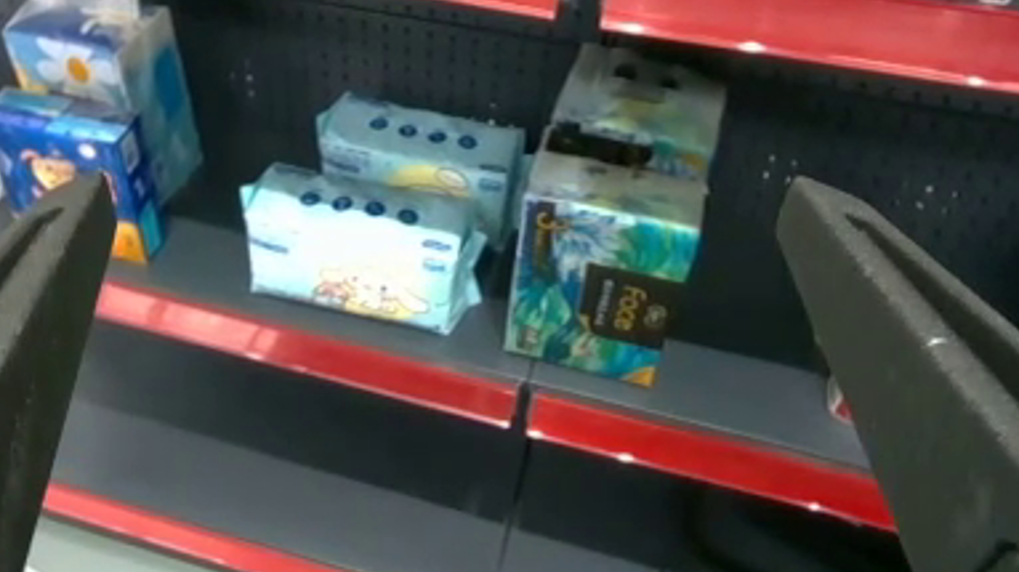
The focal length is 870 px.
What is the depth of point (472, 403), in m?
0.776
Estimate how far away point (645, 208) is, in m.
0.646
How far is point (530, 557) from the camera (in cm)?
102.6
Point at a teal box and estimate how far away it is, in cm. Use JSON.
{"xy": [363, 246], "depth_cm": 76.3}
